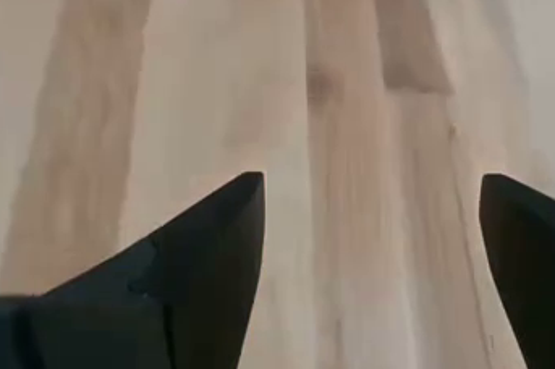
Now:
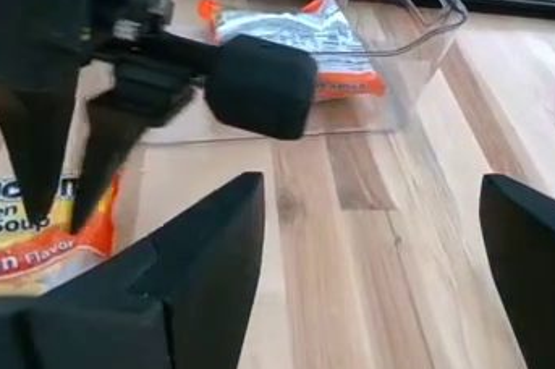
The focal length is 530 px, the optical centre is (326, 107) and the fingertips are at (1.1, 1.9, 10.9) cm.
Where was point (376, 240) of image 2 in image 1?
[424, 133]
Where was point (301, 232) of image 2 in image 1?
[334, 118]
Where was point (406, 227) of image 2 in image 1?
[464, 116]
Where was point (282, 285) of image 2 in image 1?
[308, 186]
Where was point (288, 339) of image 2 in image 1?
[311, 250]
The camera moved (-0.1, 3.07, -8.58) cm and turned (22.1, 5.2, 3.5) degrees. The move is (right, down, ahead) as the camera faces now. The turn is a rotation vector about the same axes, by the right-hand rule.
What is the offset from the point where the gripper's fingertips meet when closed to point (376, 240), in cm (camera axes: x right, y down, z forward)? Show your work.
In image 1: (424, 133)
Lens distortion: small
Without the rotation = (424, 133) rotated by (-22.1, -5.2, -3.5) degrees = (390, 346)
Shift in y = 346 - 240 = 106 px
Pixels from centre = 346 - 107 = 239 px
Depth = (focal length × move down - pixels from centre × move ahead) / shift = (530 × 3.07 - 239 × (-8.58)) / 106 = (1627.1 - (-2050.62)) / 106 = 3677.72 / 106 = 34.7 cm
Right of the camera = (x - centre x) × depth / focal length = (376 - 326) × 34.7 / 530 = 3.3 cm
Down from the camera = (y - centre y) × depth / focal length = (240 - 107) × 34.7 / 530 = 8.7 cm
Offset = (right, down, depth) - fingertips = (3.3, 8.7, 34.7) - (1.1, 1.9, 10.9) = (2.2, 6.8, 23.8) cm
Would closing now pinch that exact spot? no
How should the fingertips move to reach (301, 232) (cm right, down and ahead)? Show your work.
In image 1: (334, 118)
Lens distortion: small
Without the rotation = (334, 118) rotated by (-22.1, -5.2, -3.5) degrees = (291, 336)
Shift in y = 336 - 232 = 104 px
Pixels from centre = 336 - 107 = 229 px
Depth = (focal length × move down - pixels from centre × move ahead) / shift = (530 × 3.07 - 229 × (-8.58)) / 104 = (1627.1 - (-1964.82)) / 104 = 3591.92 / 104 = 34.5 cm
Right of the camera = (x - centre x) × depth / focal length = (301 - 326) × 34.5 / 530 = -1.6 cm
Down from the camera = (y - centre y) × depth / focal length = (232 - 107) × 34.5 / 530 = 8.1 cm
Offset = (right, down, depth) - fingertips = (-1.6, 8.1, 34.5) - (1.1, 1.9, 10.9) = (-2.7, 6.2, 23.6) cm
Would closing now pinch that exact spot? no
